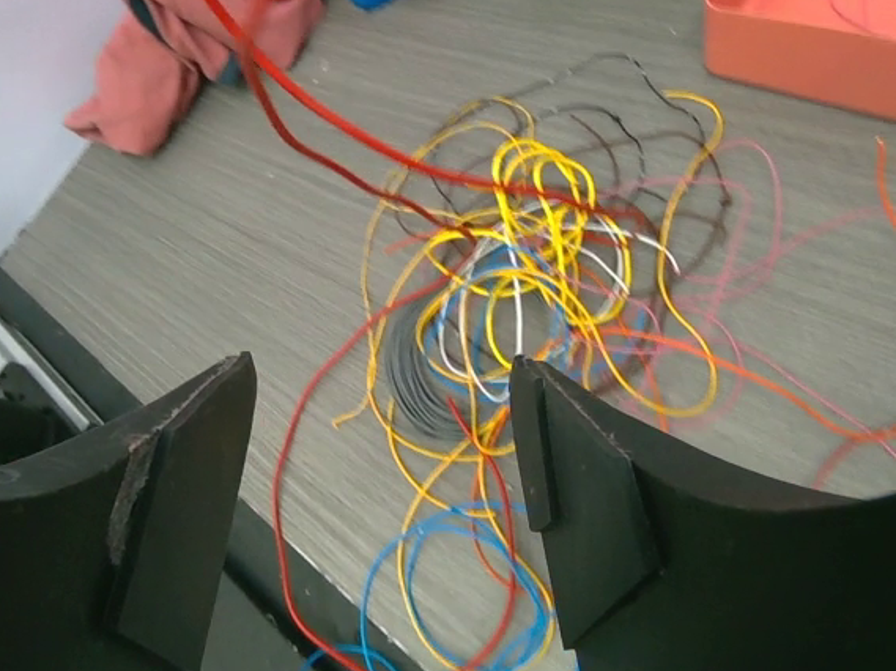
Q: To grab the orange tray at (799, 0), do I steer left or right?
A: Right
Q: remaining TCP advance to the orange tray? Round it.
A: 33 cm
